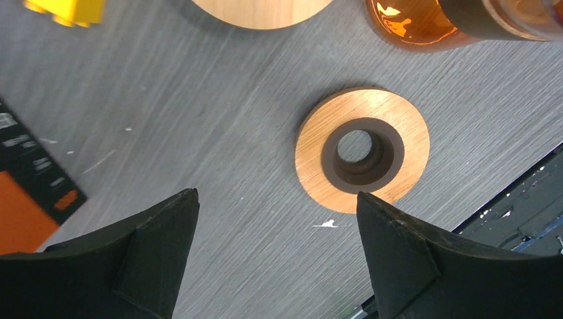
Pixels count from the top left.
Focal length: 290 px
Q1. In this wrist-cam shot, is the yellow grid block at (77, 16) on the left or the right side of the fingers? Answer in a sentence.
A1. In the photo, the yellow grid block at (77, 16) is found to the left of the gripper.

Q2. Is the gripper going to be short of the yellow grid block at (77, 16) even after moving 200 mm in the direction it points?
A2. No.

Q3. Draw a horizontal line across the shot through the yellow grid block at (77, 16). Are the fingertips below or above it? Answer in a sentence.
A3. In the shot, the fingertips are below the yellow grid block at (77, 16).

